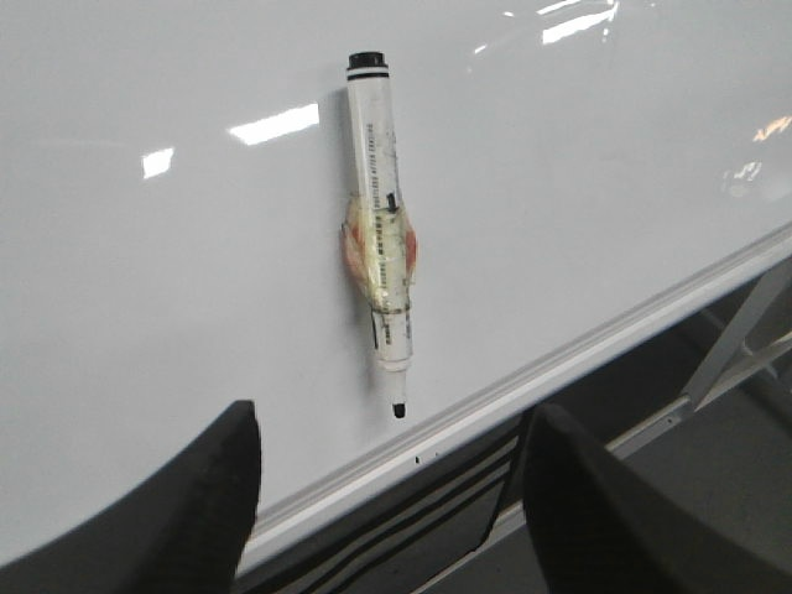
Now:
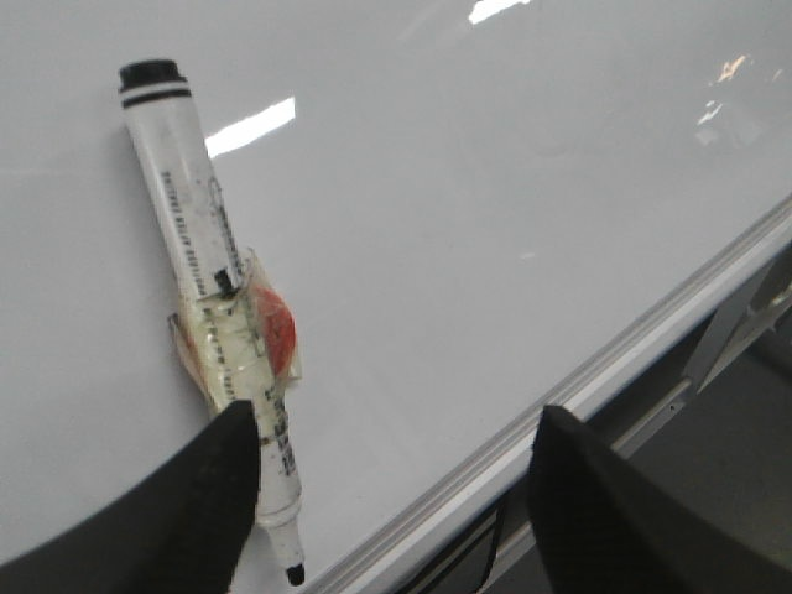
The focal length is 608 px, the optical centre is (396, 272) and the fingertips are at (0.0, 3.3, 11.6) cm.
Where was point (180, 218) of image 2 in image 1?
[372, 155]
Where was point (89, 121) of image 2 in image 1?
[316, 85]
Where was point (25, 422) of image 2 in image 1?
[250, 275]
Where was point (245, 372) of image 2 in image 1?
[393, 262]
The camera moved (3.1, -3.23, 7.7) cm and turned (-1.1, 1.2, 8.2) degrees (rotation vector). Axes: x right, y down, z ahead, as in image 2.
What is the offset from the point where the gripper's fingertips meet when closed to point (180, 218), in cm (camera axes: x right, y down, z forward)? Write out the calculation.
Match in image 1: (372, 155)
Lens distortion: small
With the camera's turn undone = (372, 155) rotated by (1.1, -1.2, -8.2) degrees = (342, 148)
Parallax in x = 342 − 180 = 162 px
Pixels from centre = 342 − 396 = -54 px
Depth = (focal length × move right − pixels from centre × move ahead) ÷ parallax = (608 × 3.1 − (-54) × 7.7) ÷ 162 = (1884.8 − (-415.8)) ÷ 162 = 2300.6 ÷ 162 = 14.2 cm
Right of the camera = (x − centre x) × depth ÷ focal length = (180 − 396) × 14.2 ÷ 608 = -5.0 cm
Down from the camera = (y − centre y) × depth ÷ focal length = (218 − 272) × 14.2 ÷ 608 = -1.3 cm
From the fingertips = (right, down, depth) − fingertips = (-5.0, -1.3, 14.2) − (0.0, 3.3, 11.6) = (-5.0, -4.6, 2.6) cm
Would the fingertips close on that exact spot? no
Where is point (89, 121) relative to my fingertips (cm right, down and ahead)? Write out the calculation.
Match in image 1: (316, 85)
Lens distortion: small
With the camera's turn undone = (316, 85) rotated by (1.1, -1.2, -8.2) degrees = (276, 86)
Parallax in x = 276 − 89 = 187 px
Pixels from centre = 276 − 396 = -120 px
Depth = (focal length × move right − pixels from centre × move ahead) ÷ parallax = (608 × 3.1 − (-120) × 7.7) ÷ 187 = (1884.8 − (-924)) ÷ 187 = 2808.8 ÷ 187 = 15.0 cm
Right of the camera = (x − centre x) × depth ÷ focal length = (89 − 396) × 15.0 ÷ 608 = -7.6 cm
Down from the camera = (y − centre y) × depth ÷ focal length = (121 − 272) × 15.0 ÷ 608 = -3.7 cm
From the fingertips = (right, down, depth) − fingertips = (-7.6, -3.7, 15.0) − (0.0, 3.3, 11.6) = (-7.6, -7.0, 3.4) cm
Would the fingertips close on that exact spot? no
